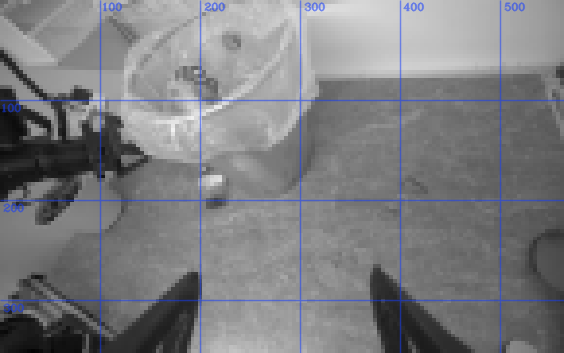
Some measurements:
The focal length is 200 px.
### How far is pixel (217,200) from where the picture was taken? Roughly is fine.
46 cm from the camera.

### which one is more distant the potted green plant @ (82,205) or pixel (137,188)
The farther one is pixel (137,188).

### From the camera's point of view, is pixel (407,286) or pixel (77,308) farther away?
I think pixel (77,308).

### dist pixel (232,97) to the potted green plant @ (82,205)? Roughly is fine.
That's roughly 53 cm.

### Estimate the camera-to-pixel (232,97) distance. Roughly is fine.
Depth: 21 cm.

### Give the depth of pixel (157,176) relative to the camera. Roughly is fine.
Pixel (157,176) sits about 60 cm away.

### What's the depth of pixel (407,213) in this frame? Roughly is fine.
Roughly 37 cm.

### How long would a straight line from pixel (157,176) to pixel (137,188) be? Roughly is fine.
It comes to 7 cm.

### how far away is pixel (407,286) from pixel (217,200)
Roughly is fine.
That's roughly 40 cm.

